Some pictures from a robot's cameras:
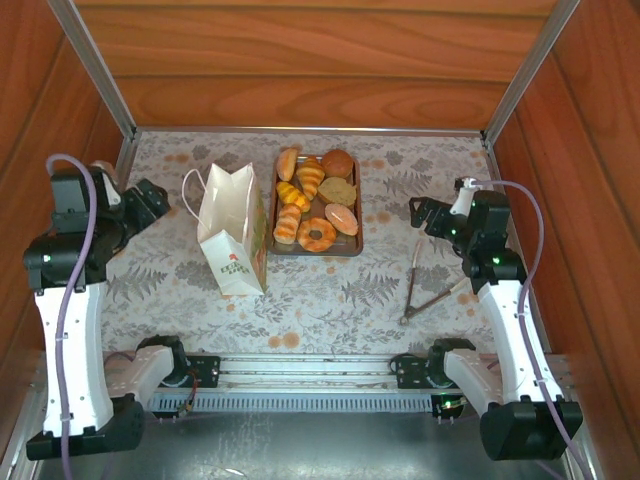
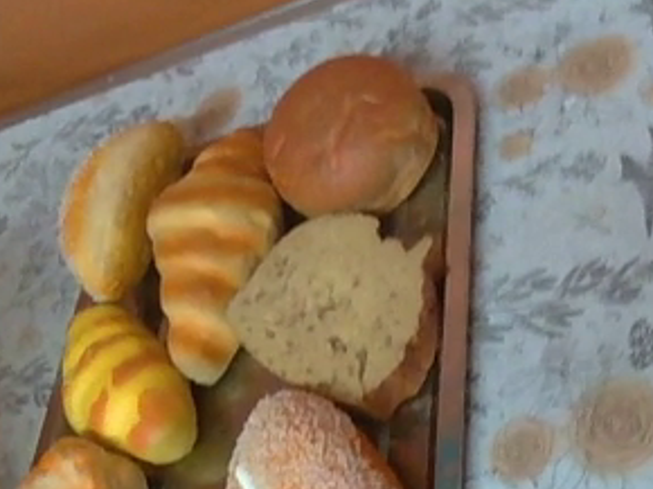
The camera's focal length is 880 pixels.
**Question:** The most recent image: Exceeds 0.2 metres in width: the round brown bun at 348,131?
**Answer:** Nope.

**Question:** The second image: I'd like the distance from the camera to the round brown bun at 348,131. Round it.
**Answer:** The camera sees the round brown bun at 348,131 at a depth of 0.43 metres.

